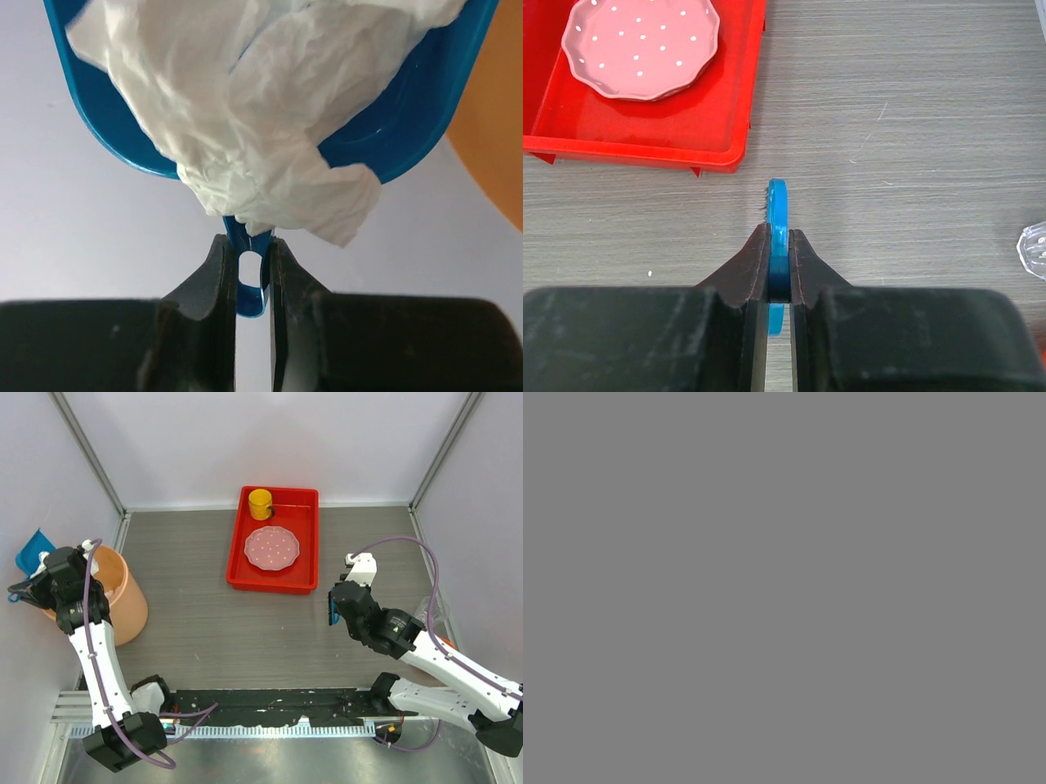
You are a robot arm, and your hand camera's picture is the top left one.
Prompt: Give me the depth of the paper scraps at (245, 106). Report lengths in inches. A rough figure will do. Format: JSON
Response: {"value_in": 3}

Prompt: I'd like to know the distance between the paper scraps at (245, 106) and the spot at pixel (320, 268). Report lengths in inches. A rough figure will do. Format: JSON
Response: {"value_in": 8}

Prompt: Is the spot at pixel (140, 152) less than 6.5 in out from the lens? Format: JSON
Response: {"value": true}

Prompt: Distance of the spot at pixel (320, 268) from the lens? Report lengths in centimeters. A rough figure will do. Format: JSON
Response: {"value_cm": 28}

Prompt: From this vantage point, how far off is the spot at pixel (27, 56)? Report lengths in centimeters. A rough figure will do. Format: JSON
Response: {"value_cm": 28}

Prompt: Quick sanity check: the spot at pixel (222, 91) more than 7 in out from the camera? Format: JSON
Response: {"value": false}

